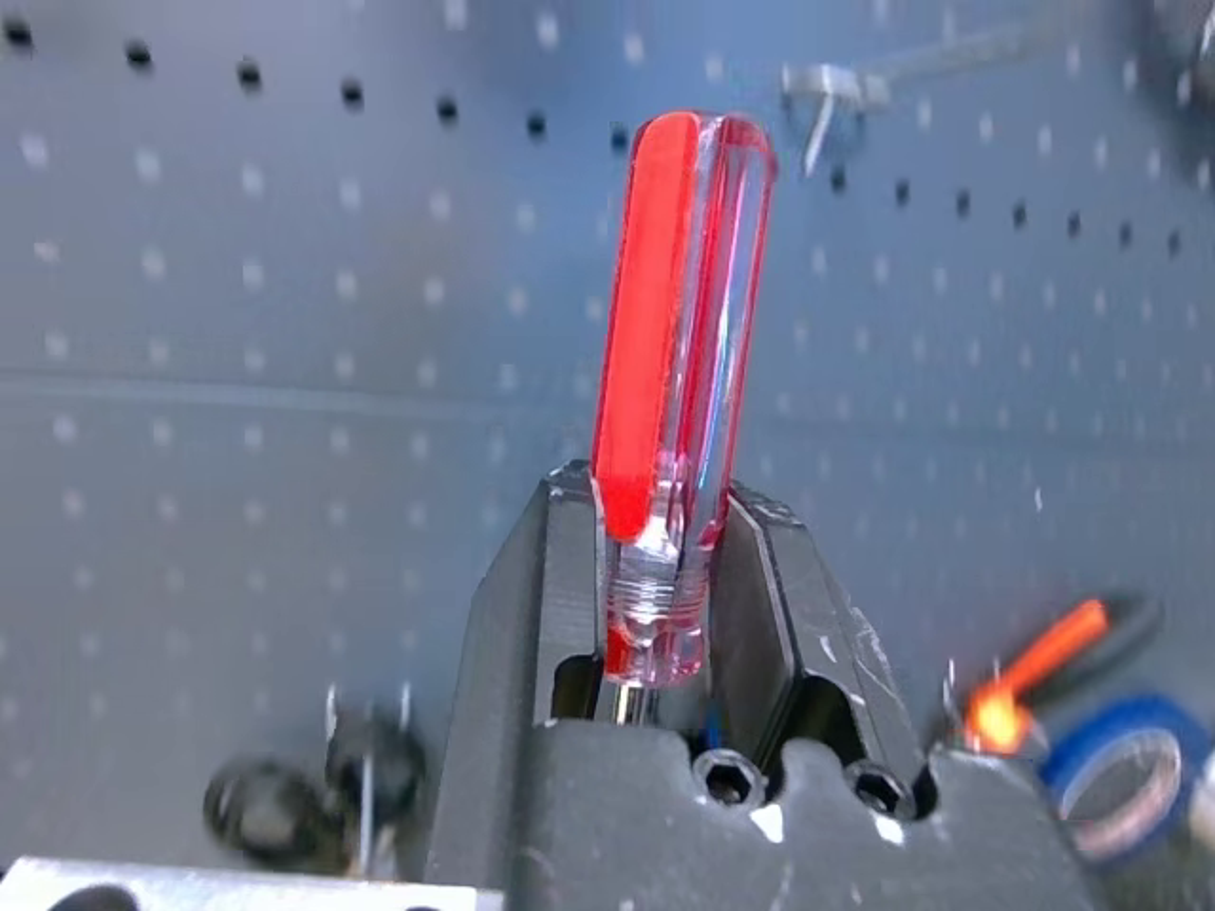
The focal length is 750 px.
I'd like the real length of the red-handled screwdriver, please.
85 mm
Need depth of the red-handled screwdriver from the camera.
112 mm
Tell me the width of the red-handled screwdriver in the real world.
21 mm
